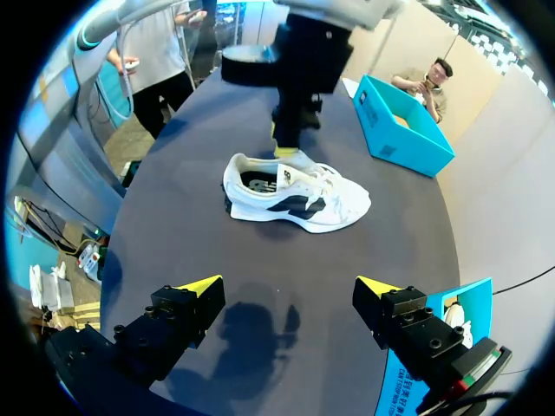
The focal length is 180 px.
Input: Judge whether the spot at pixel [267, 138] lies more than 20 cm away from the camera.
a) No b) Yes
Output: b) Yes
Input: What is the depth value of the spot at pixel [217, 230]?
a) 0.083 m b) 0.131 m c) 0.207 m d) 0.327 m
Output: d) 0.327 m
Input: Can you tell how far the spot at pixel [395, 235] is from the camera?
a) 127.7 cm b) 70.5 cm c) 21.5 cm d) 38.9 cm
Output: d) 38.9 cm
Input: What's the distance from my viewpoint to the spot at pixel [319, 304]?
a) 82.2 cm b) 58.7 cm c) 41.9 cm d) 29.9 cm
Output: d) 29.9 cm
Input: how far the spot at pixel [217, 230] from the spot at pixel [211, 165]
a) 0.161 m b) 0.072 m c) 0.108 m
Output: a) 0.161 m
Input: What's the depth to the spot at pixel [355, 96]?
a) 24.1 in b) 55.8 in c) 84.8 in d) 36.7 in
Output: a) 24.1 in
